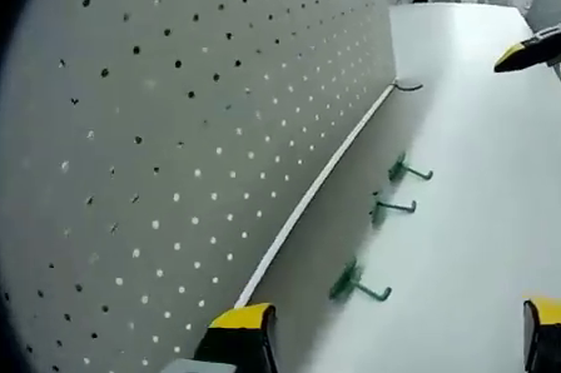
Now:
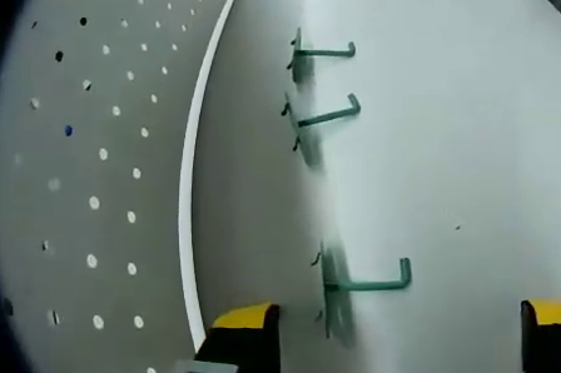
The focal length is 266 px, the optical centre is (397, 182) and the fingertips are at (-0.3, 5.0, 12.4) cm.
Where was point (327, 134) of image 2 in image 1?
[391, 215]
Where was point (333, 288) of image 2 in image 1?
[348, 280]
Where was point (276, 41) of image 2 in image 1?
[391, 149]
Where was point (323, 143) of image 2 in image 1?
[387, 218]
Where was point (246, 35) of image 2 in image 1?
[376, 137]
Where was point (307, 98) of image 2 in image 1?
[391, 192]
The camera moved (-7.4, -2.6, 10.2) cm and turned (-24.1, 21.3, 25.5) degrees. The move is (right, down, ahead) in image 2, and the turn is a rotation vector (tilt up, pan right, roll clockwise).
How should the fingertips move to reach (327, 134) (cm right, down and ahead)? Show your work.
In image 1: (391, 215)
Lens distortion: small
Corrected for the turn = (391, 215) rotated by (24.1, -21.3, -25.5) degrees = (277, 125)
Parallax in x = 277 - 327 = -50 px
Pixels from centre = 277 - 397 = -120 px
Depth = (focal length * move right - pixels from centre * move ahead) / parallax = (266 * (-7.4) - (-120) * 10.2) / (-50) = (-1968.4 - (-1224)) / (-50) = -744.4 / (-50) = 14.9 cm
Right of the camera ≈ -4.1 cm
Down from the camera ≈ -2.8 cm
Offset = (right, down, depth) - fingertips = (-4.1, -2.8, 14.9) - (-0.3, 5.0, 12.4) = (-3.8, -7.8, 2.5) cm
Between the fingers? no
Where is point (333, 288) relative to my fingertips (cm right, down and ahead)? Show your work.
In image 1: (348, 280)
Lens distortion: small
Corrected for the turn = (348, 280) rotated by (24.1, -21.3, -25.5) degrees = (271, 205)
Parallax in y = 205 - 288 = -83 px
Pixels from centre = 205 - 182 = 23 px
Depth = (focal length * move down - pixels from centre * move ahead) / parallax = (266 * (-2.6) - 23 * 10.2) / (-83) = (-691.6 - 234.6) / (-83) = -926.2 / (-83) = 11.2 cm
Right of the camera ≈ -2.9 cm
Down from the camera ≈ 4.8 cm
Offset = (right, down, depth) - fingertips = (-2.9, 4.8, 11.2) - (-0.3, 5.0, 12.4) = (-2.6, -0.2, -1.2) cm
Between the fingers? maybe
